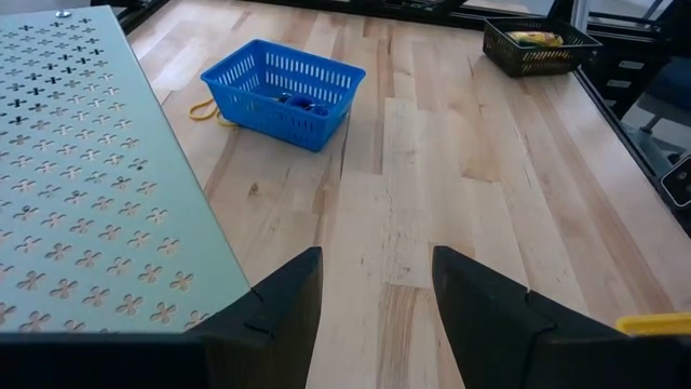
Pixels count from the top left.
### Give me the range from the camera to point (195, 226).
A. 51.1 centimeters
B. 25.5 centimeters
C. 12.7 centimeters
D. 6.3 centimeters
C

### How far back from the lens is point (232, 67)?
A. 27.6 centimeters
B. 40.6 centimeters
B

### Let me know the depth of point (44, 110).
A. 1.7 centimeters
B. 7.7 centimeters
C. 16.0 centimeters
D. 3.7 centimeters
C

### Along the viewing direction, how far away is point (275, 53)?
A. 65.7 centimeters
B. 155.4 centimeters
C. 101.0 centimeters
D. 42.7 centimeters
D

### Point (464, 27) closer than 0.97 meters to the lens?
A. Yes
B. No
A

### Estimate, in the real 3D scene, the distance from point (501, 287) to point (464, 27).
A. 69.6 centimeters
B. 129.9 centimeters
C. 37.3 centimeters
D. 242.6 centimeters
A

